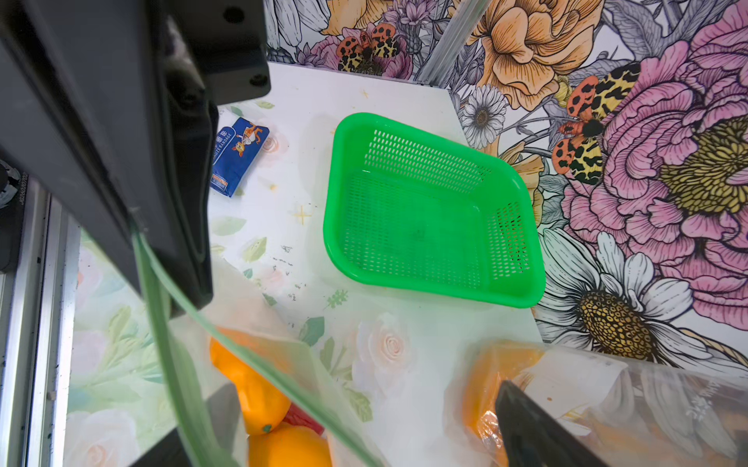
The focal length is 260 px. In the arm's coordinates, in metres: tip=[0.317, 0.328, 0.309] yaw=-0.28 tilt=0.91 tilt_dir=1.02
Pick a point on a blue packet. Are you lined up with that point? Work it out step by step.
Blue packet: pixel (240, 140)
Going straight down, the gripper lands at: (294, 371)
Gap right in the picture ≈ -0.118 m
Gap up in the picture ≈ 0.296 m
Picture right, in the arm's axes = (cos(yaw), sin(yaw)) = (cos(-0.28), sin(-0.28)) = (0.961, -0.276)
Picture up, in the arm's axes = (-sin(yaw), cos(yaw)) = (0.276, 0.961)
Move = gap right · picture right + gap up · picture up = -0.118 · (0.961, -0.276) + 0.296 · (0.276, 0.961) = (-0.032, 0.317) m
Goal = tip + move = (0.317, 0.328) + (-0.032, 0.317) = (0.285, 0.645) m
Length of the move = √((-0.032)² + 0.317²) = 0.319 m
Lined up (within 0.02 m)? 0.319 ≥ 0.02, so no
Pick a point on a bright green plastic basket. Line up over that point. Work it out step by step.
Bright green plastic basket: pixel (429, 219)
Going straight down, the gripper lands at: (294, 371)
Gap right in the picture ≈ 0.223 m
Gap up in the picture ≈ 0.249 m
Picture right, in the arm's axes = (cos(yaw), sin(yaw)) = (cos(-0.28), sin(-0.28)) = (0.961, -0.276)
Picture up, in the arm's axes = (-sin(yaw), cos(yaw)) = (0.276, 0.961)
Move = gap right · picture right + gap up · picture up = 0.223 · (0.961, -0.276) + 0.249 · (0.276, 0.961) = (0.283, 0.178) m
Goal = tip + move = (0.317, 0.328) + (0.283, 0.178) = (0.600, 0.506) m
Length of the move = √(0.283² + 0.178²) = 0.334 m
Lined up to begin with (within 0.02 m)? 0.334 ≥ 0.02, so no
